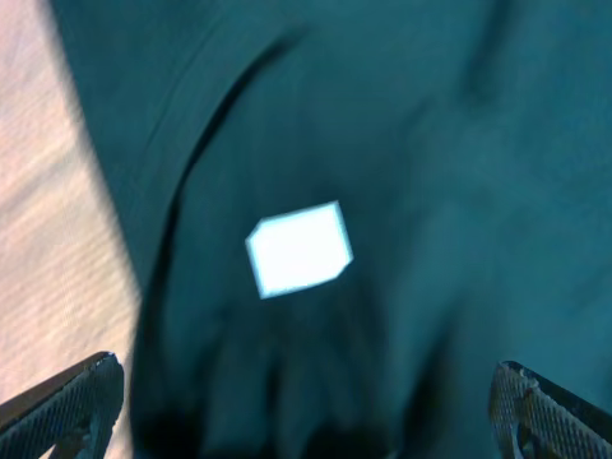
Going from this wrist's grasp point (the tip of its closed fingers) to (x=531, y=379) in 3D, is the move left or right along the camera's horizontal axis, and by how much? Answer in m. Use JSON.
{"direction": "right", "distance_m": 0.045}

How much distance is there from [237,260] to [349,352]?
0.064 m

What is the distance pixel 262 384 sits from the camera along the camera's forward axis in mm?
183

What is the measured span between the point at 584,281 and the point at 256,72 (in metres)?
0.169

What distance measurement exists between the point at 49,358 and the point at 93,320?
0.028m

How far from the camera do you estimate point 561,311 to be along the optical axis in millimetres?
175

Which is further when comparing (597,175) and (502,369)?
(597,175)

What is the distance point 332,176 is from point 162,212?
0.078 m

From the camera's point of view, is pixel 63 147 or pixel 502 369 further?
pixel 63 147

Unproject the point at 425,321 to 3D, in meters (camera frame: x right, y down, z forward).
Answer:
(0.052, 0.040, 0.179)

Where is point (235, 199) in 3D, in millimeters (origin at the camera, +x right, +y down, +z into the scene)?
(-32, -13, 185)

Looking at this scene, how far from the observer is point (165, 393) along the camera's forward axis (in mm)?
186

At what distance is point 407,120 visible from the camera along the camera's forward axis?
180 millimetres

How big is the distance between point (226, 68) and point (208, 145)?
3.5 centimetres

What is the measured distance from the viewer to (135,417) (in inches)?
7.35

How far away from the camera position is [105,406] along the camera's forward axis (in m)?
0.088

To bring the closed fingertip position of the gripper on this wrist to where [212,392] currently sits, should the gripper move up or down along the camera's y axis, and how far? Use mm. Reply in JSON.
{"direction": "down", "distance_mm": 39}

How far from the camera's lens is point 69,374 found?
79 millimetres

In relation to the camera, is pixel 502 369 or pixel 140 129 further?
pixel 140 129

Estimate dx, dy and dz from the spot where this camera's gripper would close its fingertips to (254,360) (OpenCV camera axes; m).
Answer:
(-0.023, 0.024, 0.088)

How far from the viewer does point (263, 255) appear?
0.606ft

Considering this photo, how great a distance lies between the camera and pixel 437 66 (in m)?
0.179

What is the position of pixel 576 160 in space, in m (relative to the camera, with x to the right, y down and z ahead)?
(0.117, -0.030, 0.176)

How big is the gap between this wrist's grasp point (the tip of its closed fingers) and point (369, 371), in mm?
93

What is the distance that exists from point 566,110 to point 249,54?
0.461ft
